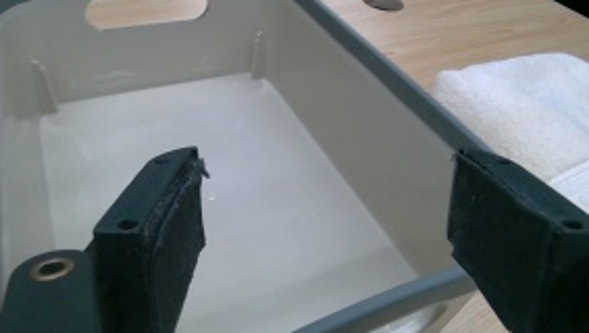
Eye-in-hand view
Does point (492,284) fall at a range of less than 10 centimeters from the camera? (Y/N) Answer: Y.
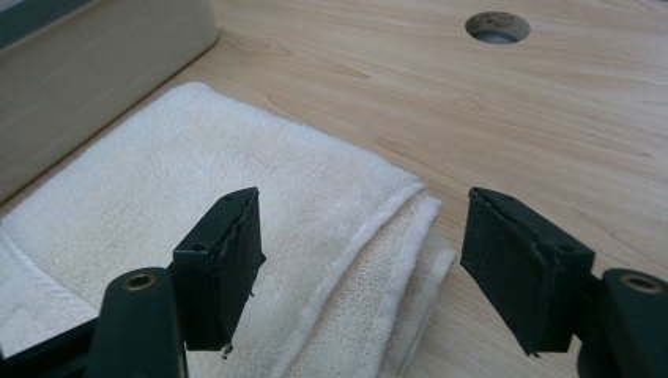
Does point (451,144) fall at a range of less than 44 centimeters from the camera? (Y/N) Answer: Y.
